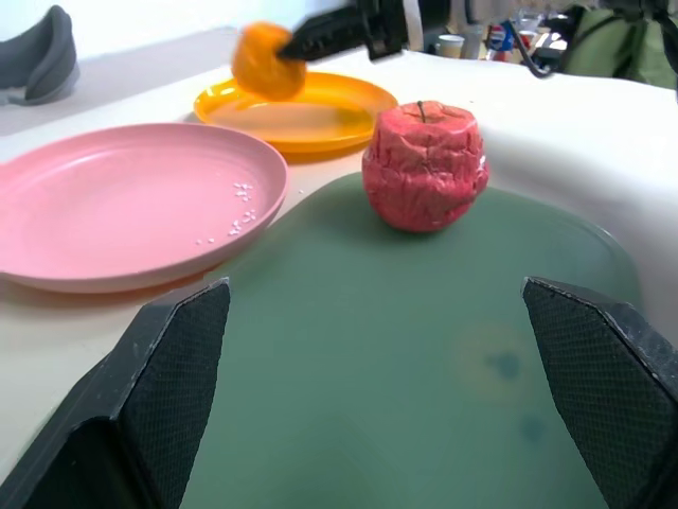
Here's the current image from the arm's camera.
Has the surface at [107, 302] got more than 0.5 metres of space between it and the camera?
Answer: no
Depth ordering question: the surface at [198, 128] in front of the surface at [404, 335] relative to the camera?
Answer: no
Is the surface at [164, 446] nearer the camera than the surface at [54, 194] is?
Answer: yes
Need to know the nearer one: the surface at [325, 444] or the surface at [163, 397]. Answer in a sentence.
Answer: That's the surface at [163, 397].
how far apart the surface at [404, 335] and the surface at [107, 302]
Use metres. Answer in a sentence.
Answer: That's roughly 0.156 metres.
